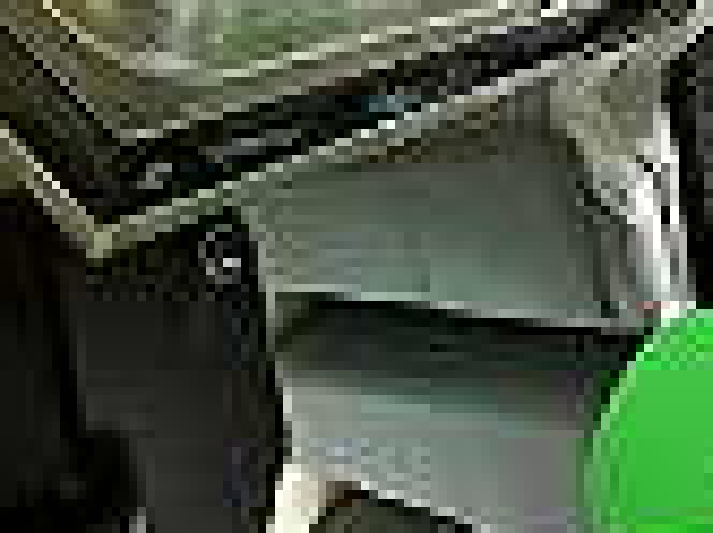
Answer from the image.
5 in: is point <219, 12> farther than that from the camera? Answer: Yep.
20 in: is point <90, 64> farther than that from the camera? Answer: Nope.
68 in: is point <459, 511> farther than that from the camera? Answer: Nope.
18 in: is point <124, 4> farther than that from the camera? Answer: Nope.
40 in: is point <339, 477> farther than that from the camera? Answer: Yep.
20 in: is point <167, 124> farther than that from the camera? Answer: Nope.
